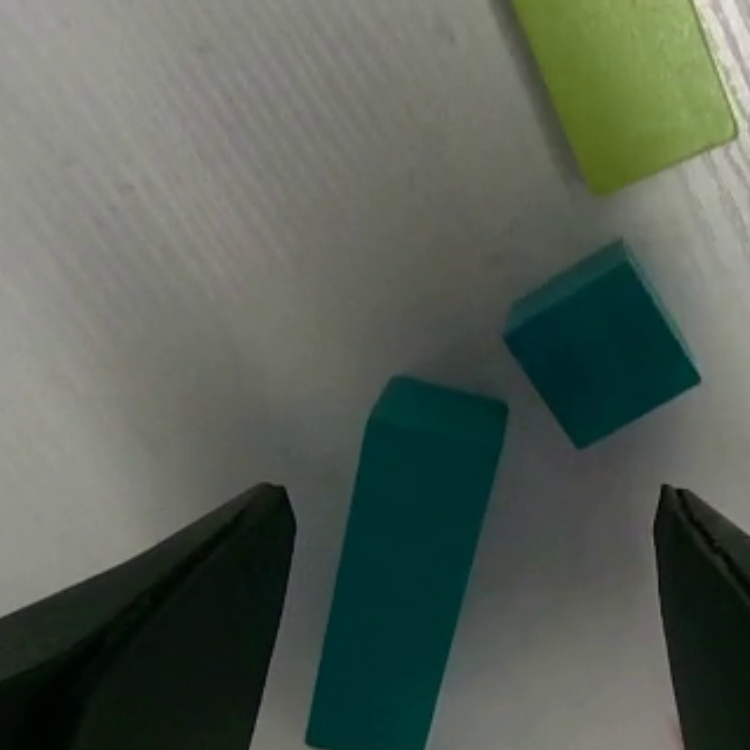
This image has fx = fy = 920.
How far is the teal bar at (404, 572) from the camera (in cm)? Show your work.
Actual size ≈ 2.4 cm
Edge pixels: (341, 557), (464, 587)
Size in the image = √((464 - 341)² + (587 - 557)²) = 127 px
Depth = focal length × actual size / size in the image = 920 × 2.4 / 127 = 17.4 cm
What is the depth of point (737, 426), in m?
0.184
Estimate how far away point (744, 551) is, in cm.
11.4
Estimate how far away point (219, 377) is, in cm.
18.7
